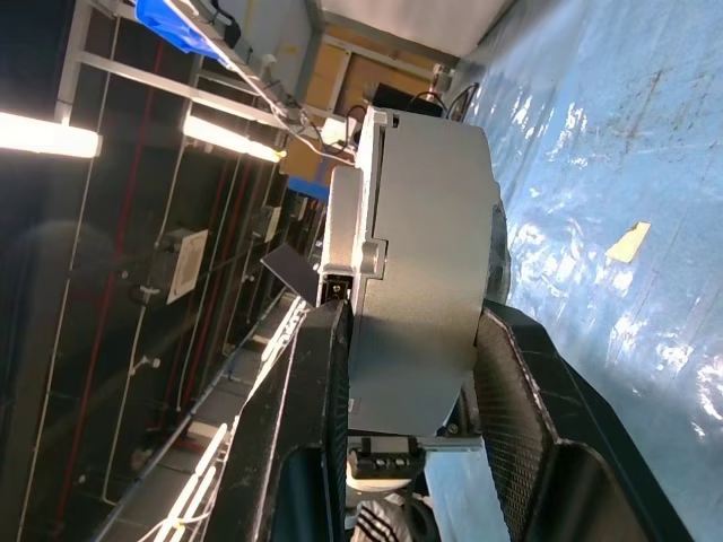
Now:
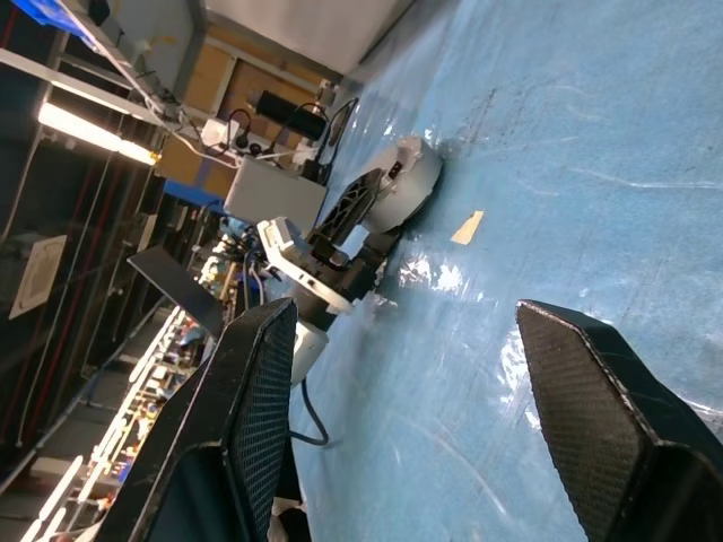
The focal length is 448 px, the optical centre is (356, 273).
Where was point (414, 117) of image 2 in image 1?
[550, 104]
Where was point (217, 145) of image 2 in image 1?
[336, 143]
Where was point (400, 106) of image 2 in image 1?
[532, 91]
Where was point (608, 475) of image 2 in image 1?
on the gripper
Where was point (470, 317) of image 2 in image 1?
[641, 349]
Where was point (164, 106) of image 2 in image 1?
[287, 111]
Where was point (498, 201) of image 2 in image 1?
[672, 213]
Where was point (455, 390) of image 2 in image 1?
hidden
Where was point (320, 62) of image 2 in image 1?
[435, 48]
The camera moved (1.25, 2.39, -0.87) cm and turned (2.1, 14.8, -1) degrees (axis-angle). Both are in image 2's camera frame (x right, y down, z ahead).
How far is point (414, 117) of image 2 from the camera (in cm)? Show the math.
Same point in image 1: (550, 104)
Lens distortion: small
Corrected for the turn = (550, 104) rotated by (-2.1, -14.8, 1) degrees = (425, 136)
Parallax in y = 136 − 117 = 19 px
Pixels from centre = 136 − 273 = -137 px
Depth = (focal length × move down − pixels from centre × move ahead) / parallax = (448 × 2.39 − (-137) × (-0.87)) / 19 = (1070.72 − 119.19) / 19 = 951.53 / 19 = 50.1 cm
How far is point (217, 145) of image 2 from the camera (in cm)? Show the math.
Same point in image 1: (336, 143)
Lens distortion: small
Corrected for the turn = (336, 143) rotated by (-2.1, -14.8, 1) degrees = (219, 154)
Parallax in y = 154 − 145 = 9 px, too small to triangulate
Depth by eye ≈ 106.2 cm
